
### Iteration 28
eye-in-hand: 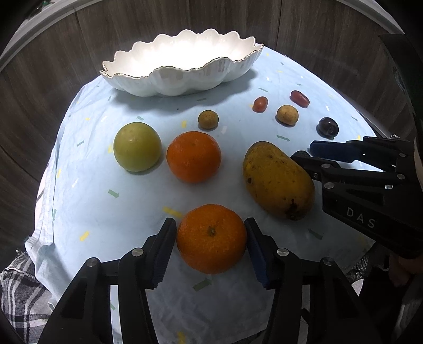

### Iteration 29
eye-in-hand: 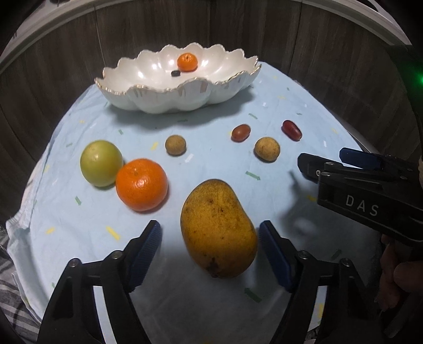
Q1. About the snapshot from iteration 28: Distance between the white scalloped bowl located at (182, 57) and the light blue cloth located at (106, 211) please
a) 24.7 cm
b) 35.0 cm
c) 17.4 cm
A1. b


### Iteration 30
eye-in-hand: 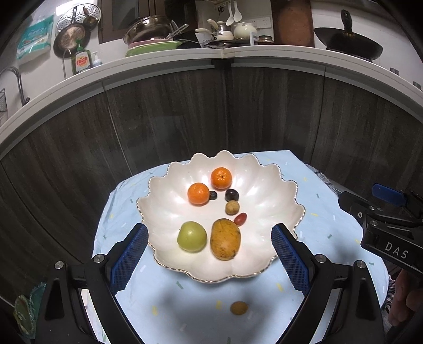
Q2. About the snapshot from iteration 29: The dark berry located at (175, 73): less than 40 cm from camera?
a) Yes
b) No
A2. a

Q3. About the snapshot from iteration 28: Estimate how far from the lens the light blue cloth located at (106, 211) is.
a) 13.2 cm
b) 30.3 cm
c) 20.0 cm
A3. a

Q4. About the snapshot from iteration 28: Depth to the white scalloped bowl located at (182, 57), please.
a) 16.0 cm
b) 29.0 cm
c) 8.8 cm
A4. b

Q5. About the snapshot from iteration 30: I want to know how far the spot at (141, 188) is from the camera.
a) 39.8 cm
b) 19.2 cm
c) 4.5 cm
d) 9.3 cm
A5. a

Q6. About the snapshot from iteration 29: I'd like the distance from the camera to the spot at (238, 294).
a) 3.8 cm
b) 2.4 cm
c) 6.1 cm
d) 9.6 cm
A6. d

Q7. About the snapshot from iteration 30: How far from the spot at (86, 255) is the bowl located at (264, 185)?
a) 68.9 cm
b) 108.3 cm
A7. a

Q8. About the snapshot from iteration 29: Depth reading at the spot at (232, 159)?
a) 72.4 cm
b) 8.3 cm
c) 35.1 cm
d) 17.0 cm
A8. d

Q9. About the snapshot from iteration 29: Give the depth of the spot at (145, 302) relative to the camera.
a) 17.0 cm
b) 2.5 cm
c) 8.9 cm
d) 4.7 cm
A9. c

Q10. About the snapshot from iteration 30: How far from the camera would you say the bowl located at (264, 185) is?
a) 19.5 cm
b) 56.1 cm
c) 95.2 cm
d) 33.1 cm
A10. d

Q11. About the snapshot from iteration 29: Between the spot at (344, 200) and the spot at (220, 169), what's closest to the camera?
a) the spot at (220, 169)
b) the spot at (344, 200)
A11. b

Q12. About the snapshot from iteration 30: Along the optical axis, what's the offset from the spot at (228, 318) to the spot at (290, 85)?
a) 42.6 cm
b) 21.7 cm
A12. b

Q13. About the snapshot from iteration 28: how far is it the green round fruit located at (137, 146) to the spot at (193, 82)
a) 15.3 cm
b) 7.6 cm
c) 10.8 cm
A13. c

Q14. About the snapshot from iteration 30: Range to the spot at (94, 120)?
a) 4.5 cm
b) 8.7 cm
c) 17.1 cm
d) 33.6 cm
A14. d

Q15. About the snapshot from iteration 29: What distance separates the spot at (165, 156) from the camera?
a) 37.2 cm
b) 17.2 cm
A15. b

